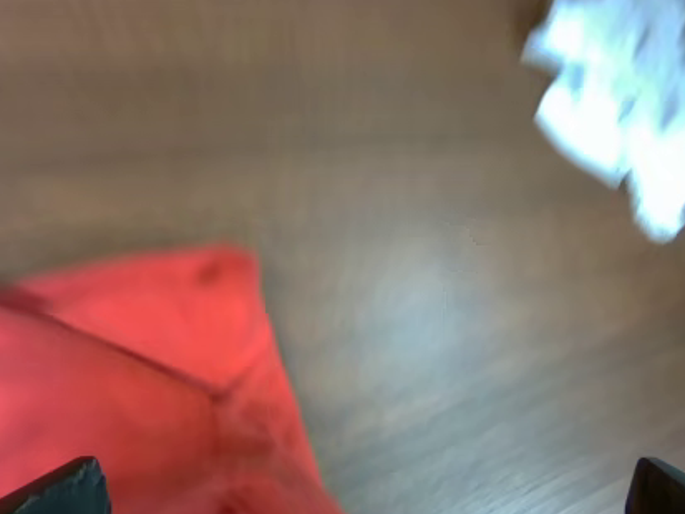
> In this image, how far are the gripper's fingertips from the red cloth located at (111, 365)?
11.5 centimetres
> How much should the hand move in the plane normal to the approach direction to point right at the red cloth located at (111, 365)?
left by 8.4 centimetres / down by 2.5 centimetres
